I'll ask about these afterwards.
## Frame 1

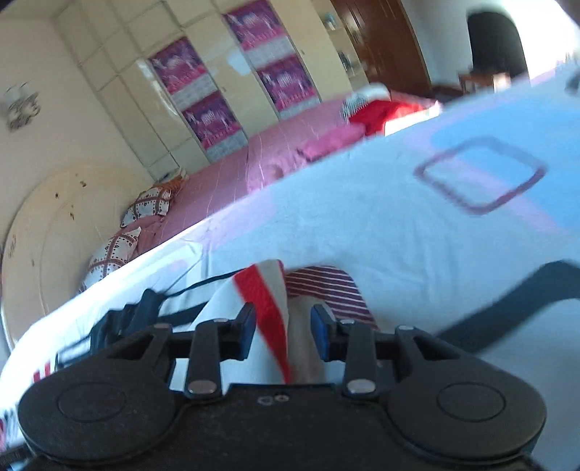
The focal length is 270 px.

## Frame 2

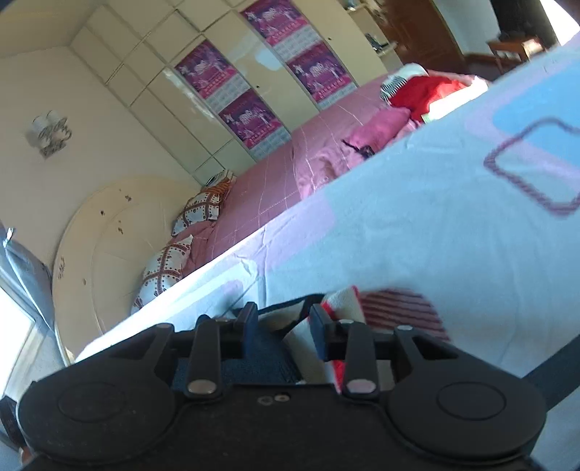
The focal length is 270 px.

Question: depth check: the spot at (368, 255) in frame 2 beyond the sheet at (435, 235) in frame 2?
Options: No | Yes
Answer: Yes

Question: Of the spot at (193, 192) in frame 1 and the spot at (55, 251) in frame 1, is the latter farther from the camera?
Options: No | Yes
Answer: No

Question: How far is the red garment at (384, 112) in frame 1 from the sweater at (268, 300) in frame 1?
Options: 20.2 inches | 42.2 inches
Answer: 42.2 inches

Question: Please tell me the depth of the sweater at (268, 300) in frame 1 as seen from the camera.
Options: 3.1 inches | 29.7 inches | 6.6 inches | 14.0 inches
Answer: 6.6 inches

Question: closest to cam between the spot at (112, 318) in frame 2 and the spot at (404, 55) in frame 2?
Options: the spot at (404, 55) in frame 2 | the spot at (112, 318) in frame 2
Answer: the spot at (112, 318) in frame 2

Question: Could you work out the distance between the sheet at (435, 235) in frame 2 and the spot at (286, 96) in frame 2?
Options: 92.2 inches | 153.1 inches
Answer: 92.2 inches

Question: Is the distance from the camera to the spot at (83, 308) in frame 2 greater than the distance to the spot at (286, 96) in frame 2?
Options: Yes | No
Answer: No

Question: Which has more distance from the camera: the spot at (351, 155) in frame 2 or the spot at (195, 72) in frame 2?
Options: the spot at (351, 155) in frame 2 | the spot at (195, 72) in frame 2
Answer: the spot at (195, 72) in frame 2

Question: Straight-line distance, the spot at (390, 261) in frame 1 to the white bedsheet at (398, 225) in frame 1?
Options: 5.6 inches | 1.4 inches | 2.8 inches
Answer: 1.4 inches

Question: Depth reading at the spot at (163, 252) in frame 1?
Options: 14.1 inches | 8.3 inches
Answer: 14.1 inches

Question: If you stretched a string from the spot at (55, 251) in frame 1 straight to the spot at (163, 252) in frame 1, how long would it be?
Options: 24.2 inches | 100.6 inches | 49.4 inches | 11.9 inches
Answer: 49.4 inches

